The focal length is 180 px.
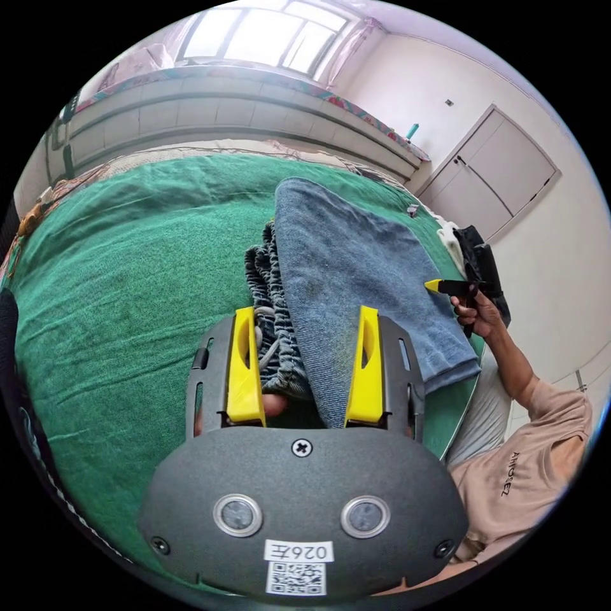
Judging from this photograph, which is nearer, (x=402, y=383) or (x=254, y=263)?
(x=402, y=383)

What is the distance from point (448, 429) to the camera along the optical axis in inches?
8.27

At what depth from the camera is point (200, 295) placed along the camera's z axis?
0.563 ft

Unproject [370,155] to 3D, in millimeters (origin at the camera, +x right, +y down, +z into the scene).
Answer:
(617, -1563, 1346)

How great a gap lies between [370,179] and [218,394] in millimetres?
809

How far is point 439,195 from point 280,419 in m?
2.76

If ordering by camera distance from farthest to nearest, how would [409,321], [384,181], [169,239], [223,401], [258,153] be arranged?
[384,181]
[258,153]
[409,321]
[169,239]
[223,401]

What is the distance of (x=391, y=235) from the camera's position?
302 millimetres

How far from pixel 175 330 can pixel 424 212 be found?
1.07 meters

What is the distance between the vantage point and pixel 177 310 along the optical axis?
155 mm

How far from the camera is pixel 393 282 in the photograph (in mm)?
246

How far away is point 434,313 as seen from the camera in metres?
0.29

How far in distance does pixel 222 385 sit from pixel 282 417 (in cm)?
10.6

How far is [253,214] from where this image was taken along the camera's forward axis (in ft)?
0.88

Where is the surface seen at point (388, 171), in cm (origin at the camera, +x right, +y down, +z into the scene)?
(95.7, -167.1, 164.8)

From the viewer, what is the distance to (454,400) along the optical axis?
0.24 metres

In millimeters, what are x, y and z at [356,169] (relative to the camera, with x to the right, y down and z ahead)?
(205, -612, 623)

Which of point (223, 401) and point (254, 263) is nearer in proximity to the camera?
point (223, 401)

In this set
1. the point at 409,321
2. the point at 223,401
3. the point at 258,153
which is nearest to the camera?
the point at 223,401

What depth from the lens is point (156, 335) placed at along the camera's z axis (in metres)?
0.14

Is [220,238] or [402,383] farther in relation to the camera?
[220,238]

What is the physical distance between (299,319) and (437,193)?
2.71 m

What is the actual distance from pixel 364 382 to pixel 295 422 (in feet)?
0.38
